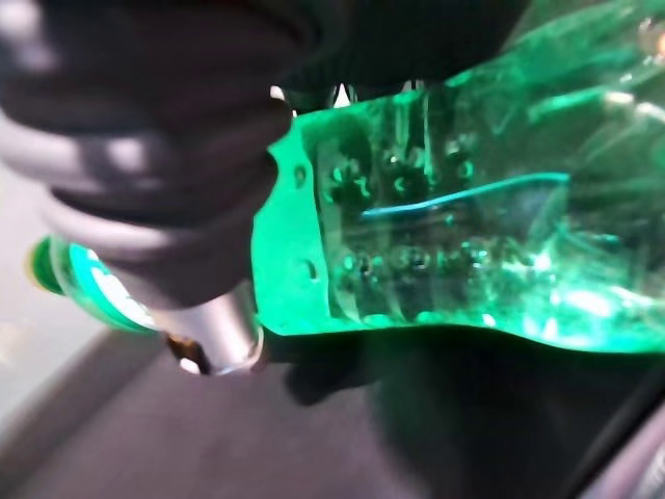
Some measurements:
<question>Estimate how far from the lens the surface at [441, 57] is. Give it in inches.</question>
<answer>Roughly 3.2 inches</answer>
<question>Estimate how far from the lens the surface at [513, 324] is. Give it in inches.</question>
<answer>Roughly 3.8 inches</answer>
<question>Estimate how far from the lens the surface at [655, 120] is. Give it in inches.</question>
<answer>Roughly 2.8 inches</answer>
